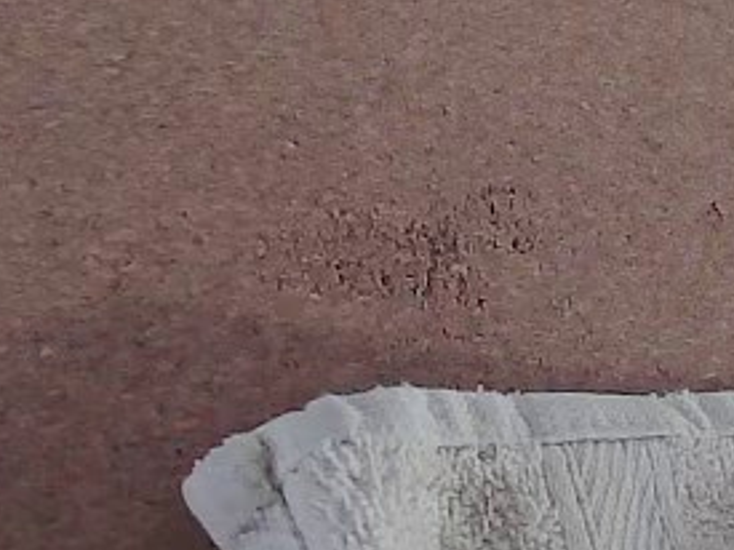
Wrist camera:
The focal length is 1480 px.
Between the point at column 591, row 276 and the point at column 407, row 417, the one more in the foreground is the point at column 407, row 417.
The point at column 631, row 236 is at a depth of 0.26m.
Going straight from the point at column 601, row 57 to the point at column 644, row 273 covers 0.04m.
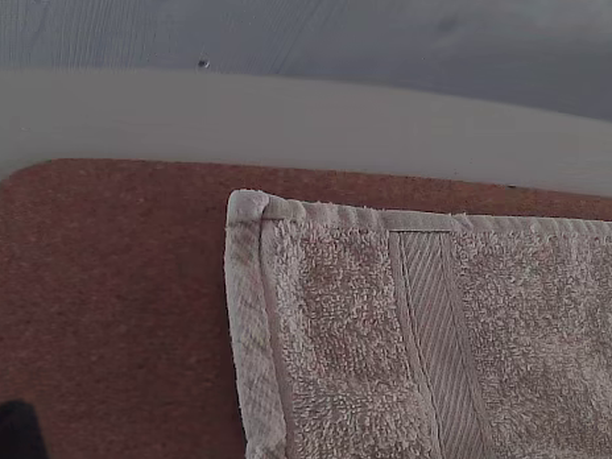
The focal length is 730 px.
Between the towel at column 371, row 381 and the point at column 290, row 62, the one more in the foreground is the towel at column 371, row 381.
The point at column 426, row 412 is at a depth of 0.24m.
Going straight from the point at column 319, row 106 to the towel at column 371, row 381 covers 0.12m.
